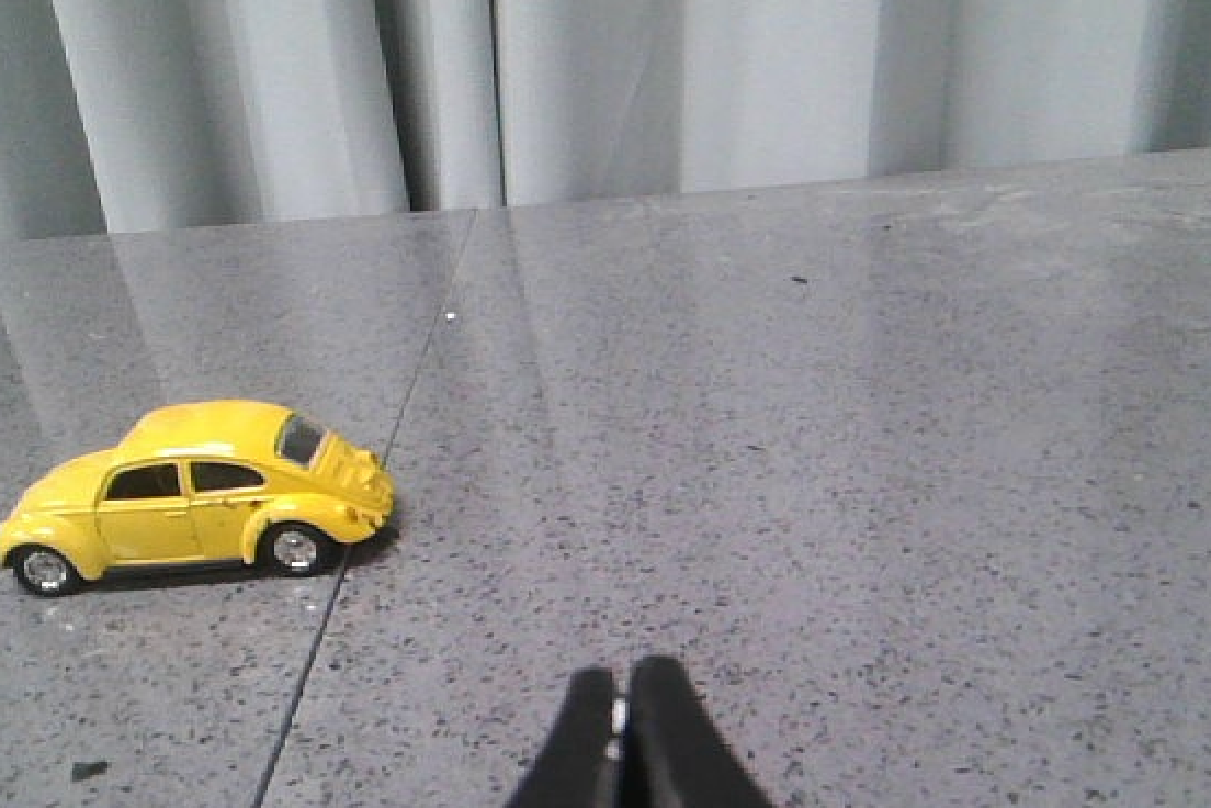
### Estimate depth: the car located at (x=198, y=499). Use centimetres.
29.3 cm.

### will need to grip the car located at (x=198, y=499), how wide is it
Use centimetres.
4.6 cm.

